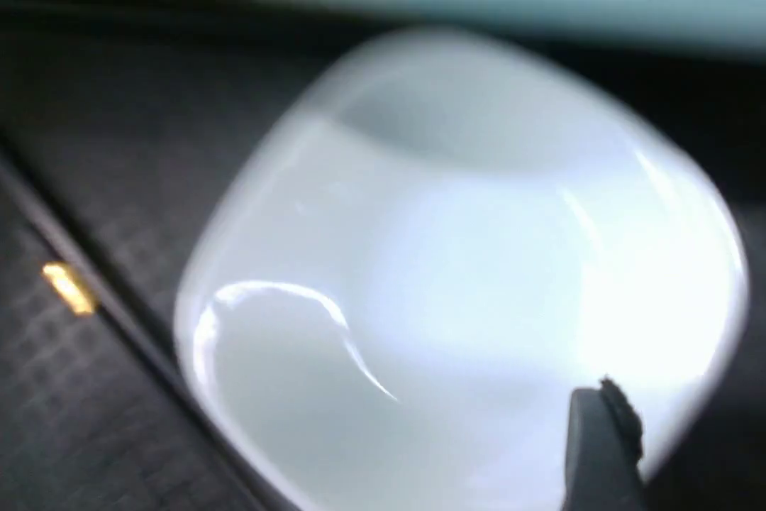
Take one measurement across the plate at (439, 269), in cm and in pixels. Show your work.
True size ≈ 15.1 cm
Edges: (251, 157), (666, 452)
Size in pixels = sqrt((666 - 251)^2 + (452 - 157)^2) = 509 px
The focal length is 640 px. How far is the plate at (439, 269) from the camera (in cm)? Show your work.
Depth = focal length * true size / size in pixels = 640 * 15.1 / 509 = 19.0 cm
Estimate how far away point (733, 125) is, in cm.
17.2
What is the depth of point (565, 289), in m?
0.179
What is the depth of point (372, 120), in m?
0.185
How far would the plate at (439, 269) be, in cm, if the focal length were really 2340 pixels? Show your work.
Depth = focal length * true size / size in pixels = 2340 * 15.1 / 509 = 69.4 cm
